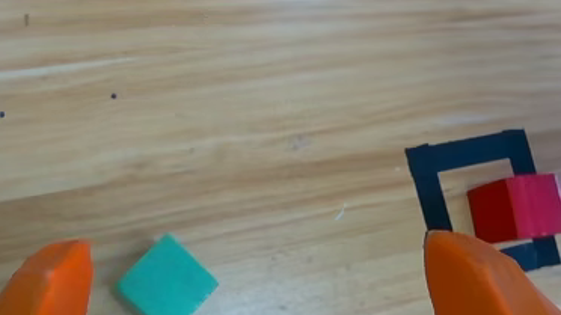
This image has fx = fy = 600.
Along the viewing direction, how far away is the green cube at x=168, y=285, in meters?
approximately 0.314 meters
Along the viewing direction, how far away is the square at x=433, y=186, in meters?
approximately 0.409 meters
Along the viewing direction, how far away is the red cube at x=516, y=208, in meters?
approximately 0.377 meters
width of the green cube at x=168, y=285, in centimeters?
approximately 4.2 centimeters
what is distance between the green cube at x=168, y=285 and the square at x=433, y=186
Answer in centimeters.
approximately 20.7 centimeters
